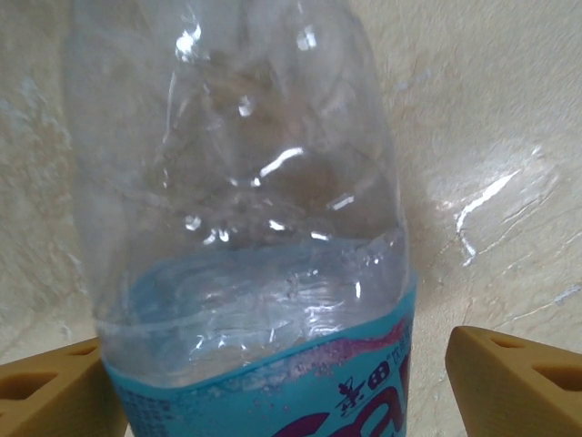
Operator: Depth estimate for the teal label located at 264,393, please.
(A) 4.1 cm
(B) 5.8 cm
Robot: B
Operator: Where along the depth axis is point 275,248, counting from the camera?
(A) 10.1 cm
(B) 5.8 cm
Robot: A
Operator: Tell me: point 291,354 or point 503,212, which is nearer the camera?
(A) point 503,212
(B) point 291,354
Robot: B
Operator: Does the gap between the lens and point 57,76 exceed 18 cm?
(A) No
(B) Yes
Robot: A
Operator: Quick one: point 143,391 or point 250,248, which is farther out from the camera?
(A) point 143,391
(B) point 250,248
Robot: B
